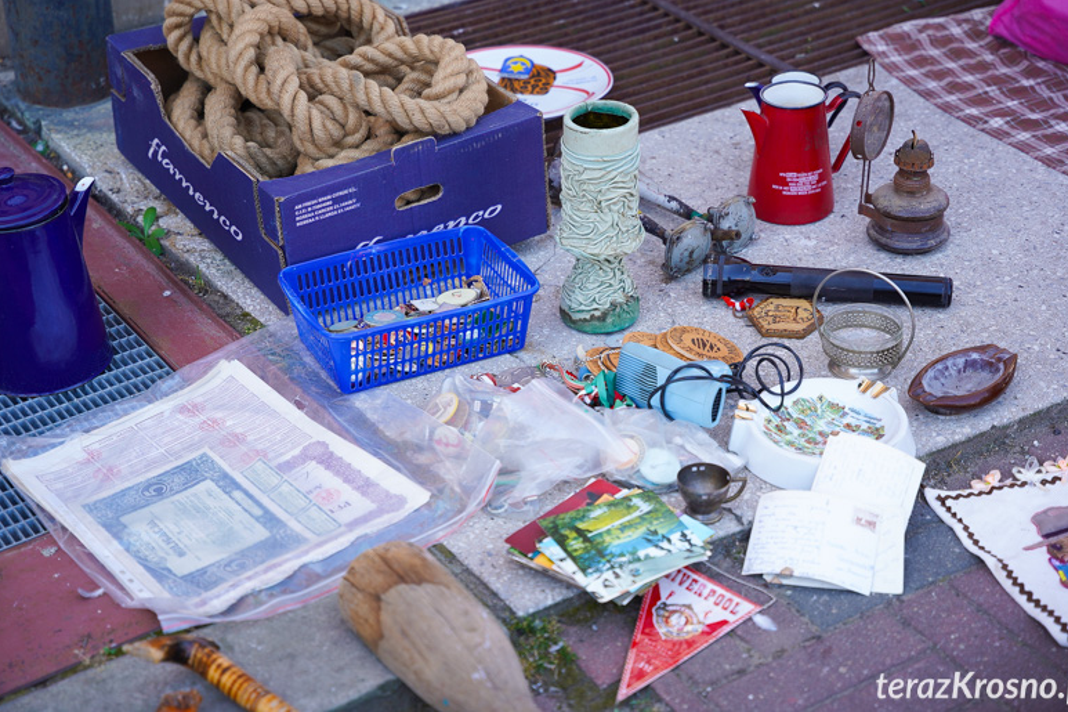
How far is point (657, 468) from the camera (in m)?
2.572
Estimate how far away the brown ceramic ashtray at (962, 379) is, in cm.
276.6
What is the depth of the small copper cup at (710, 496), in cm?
247.1
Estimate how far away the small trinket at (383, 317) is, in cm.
296.7
